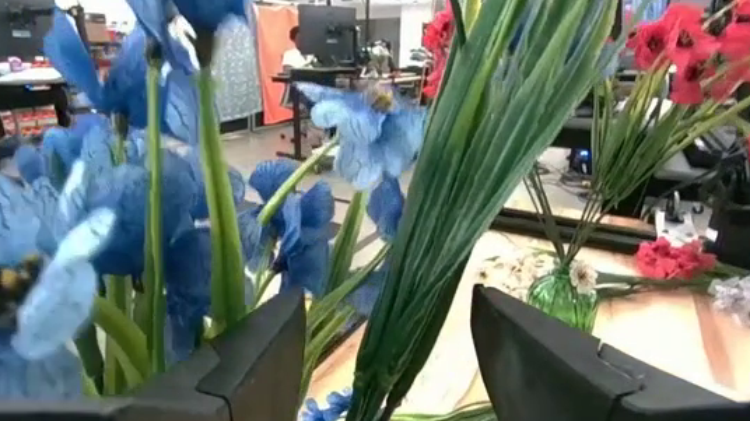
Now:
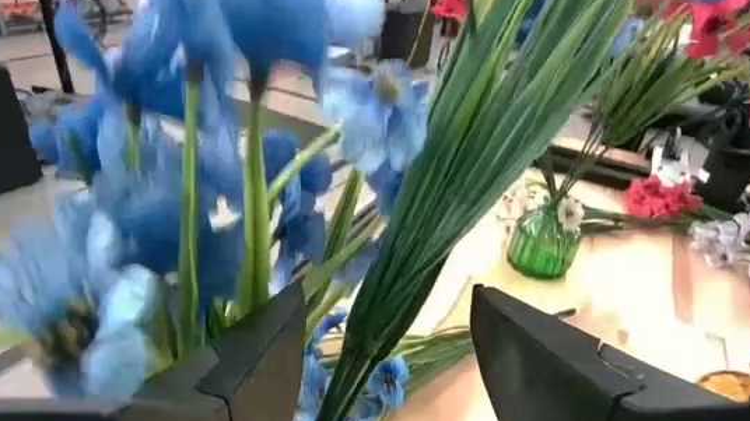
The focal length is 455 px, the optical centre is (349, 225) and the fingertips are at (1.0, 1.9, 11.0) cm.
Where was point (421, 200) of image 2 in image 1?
[427, 215]
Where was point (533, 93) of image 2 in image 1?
[531, 89]
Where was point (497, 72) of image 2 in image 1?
[491, 83]
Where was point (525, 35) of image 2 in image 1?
[514, 49]
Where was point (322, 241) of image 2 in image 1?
[324, 272]
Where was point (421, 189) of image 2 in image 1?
[426, 204]
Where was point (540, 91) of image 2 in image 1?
[538, 88]
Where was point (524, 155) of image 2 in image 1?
[527, 156]
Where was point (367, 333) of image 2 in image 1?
[380, 366]
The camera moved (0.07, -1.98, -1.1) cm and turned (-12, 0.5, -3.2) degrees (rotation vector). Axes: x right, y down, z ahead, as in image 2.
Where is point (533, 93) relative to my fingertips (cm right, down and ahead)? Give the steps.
Same point in image 1: (531, 89)
Lens distortion: small
Corrected for the turn = (531, 89) rotated by (12, -0.5, 3.2) degrees = (553, -11)
Disparity in y = -11 - 93 = -104 px
Pixels from centre = -11 - 225 = -236 px
Depth = (focal length * move down - pixels from centre * move ahead) / disparity = (455 * (-1.98) - (-236) * (-1.1)) / (-104) = (-900.9 - 259.6) / (-104) = -1160.5 / (-104) = 11.2 cm
Right of the camera = (x - centre x) * depth / focal length = (533 - 349) * 11.2 / 455 = 4.5 cm
Down from the camera = (y - centre y) * depth / focal length = (93 - 225) * 11.2 / 455 = -3.2 cm
From the fingertips = (right, down, depth) - fingertips = (4.5, -3.2, 11.2) - (1.0, 1.9, 11.0) = (3.5, -5.1, 0.2) cm
Between the fingers? no
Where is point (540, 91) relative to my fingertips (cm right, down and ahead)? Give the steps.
Same point in image 1: (538, 88)
Lens distortion: small
Corrected for the turn = (538, 88) rotated by (12, -0.5, 3.2) degrees = (561, -12)
Disparity in y = -12 - 91 = -103 px
Pixels from centre = -12 - 225 = -237 px
Depth = (focal length * move down - pixels from centre * move ahead) / disparity = (455 * (-1.98) - (-237) * (-1.1)) / (-103) = (-900.9 - 260.7) / (-103) = -1161.6 / (-103) = 11.3 cm
Right of the camera = (x - centre x) * depth / focal length = (540 - 349) * 11.3 / 455 = 4.7 cm
Down from the camera = (y - centre y) * depth / focal length = (91 - 225) * 11.3 / 455 = -3.3 cm
From the fingertips = (right, down, depth) - fingertips = (4.7, -3.3, 11.3) - (1.0, 1.9, 11.0) = (3.7, -5.2, 0.3) cm
Between the fingers? no
